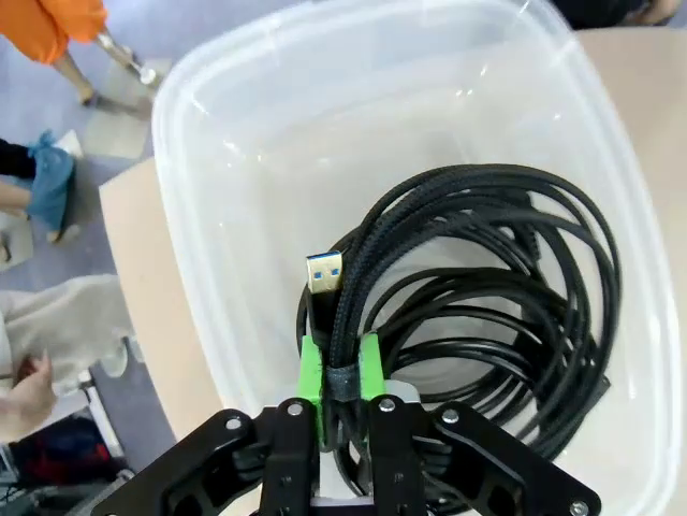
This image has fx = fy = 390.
<question>Okay, point (171, 45) versus point (409, 495): which one's closer to the camera?</question>
<answer>point (409, 495)</answer>
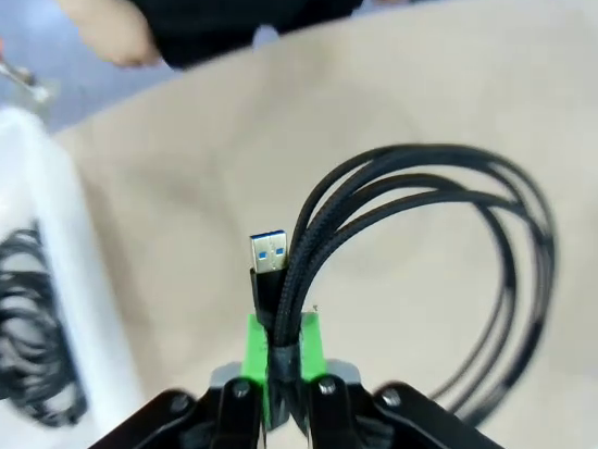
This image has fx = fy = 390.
<question>Okay, point (319, 234) versus point (574, 398): which one's closer to the camera?</question>
<answer>point (319, 234)</answer>
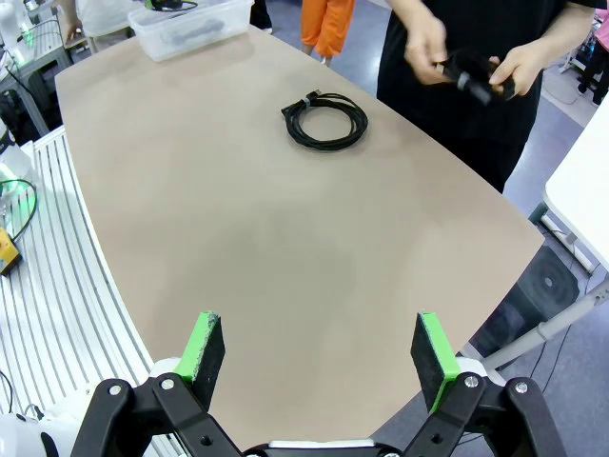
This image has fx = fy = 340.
<question>Okay, point (106, 427) versus point (333, 113): which one's closer to the camera?</question>
<answer>point (106, 427)</answer>
